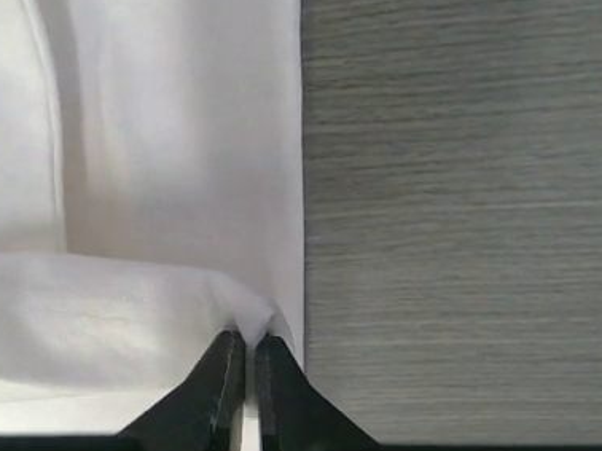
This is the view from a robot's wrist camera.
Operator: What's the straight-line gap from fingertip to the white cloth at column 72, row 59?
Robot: about 8.9 cm
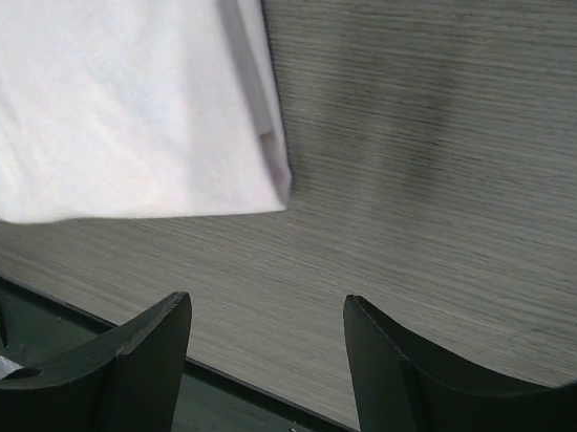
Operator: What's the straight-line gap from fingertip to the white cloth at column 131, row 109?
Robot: about 12.2 cm
